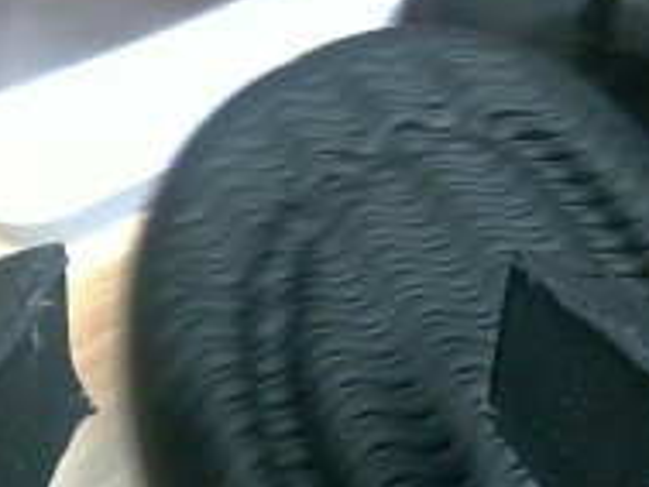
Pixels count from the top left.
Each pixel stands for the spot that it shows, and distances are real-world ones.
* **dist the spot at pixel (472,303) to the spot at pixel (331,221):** 3 cm
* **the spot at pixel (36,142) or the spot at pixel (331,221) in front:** the spot at pixel (331,221)
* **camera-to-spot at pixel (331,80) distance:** 16 cm
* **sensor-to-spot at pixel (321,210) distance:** 14 cm
